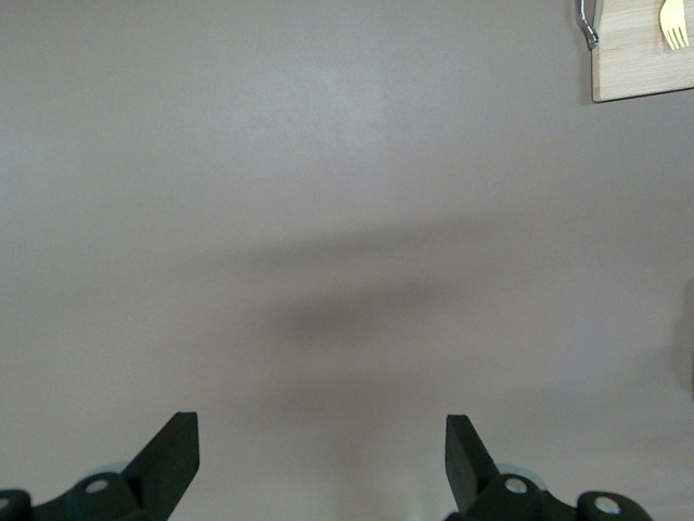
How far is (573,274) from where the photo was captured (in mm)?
556

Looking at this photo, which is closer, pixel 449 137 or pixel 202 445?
pixel 449 137

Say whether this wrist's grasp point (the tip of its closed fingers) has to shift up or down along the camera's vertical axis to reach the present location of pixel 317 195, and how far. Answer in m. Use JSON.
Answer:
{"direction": "up", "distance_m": 0.149}

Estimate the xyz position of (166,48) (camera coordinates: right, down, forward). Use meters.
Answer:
(-0.211, -0.249, 0.479)

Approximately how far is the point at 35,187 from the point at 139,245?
14.1 centimetres

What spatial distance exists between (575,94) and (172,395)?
2.153 ft

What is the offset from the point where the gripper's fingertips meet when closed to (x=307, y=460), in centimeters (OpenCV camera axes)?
(-5.4, 22.9, 46.0)

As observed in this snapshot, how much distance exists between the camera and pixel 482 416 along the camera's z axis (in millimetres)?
609

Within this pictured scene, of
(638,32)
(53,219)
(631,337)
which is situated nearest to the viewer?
(638,32)

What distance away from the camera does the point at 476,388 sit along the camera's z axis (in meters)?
0.60

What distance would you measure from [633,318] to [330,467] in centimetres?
48.2

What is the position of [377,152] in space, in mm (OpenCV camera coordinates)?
(34, -137, 512)

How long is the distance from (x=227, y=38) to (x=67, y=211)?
29.1 cm

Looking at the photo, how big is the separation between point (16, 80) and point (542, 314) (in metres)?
0.71

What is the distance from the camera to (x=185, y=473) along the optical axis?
13.9cm

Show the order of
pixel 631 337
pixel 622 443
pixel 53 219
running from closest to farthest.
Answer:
pixel 53 219 < pixel 631 337 < pixel 622 443

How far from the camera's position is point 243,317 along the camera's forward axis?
564 millimetres

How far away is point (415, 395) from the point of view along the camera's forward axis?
0.60 meters

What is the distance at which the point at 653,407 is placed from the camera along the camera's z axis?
61.0cm

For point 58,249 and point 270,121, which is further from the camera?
point 58,249

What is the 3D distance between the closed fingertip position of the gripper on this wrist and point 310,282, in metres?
0.39

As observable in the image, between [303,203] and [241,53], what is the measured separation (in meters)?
0.18

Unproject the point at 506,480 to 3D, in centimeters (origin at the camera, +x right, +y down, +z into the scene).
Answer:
(4.0, 5.6, 10.8)

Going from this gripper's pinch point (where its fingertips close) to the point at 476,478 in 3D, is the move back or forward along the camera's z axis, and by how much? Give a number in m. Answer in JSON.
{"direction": "back", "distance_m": 0.050}

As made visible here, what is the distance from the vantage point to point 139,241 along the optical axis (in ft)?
1.76

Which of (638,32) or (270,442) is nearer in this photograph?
(638,32)

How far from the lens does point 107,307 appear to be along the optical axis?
0.56 meters
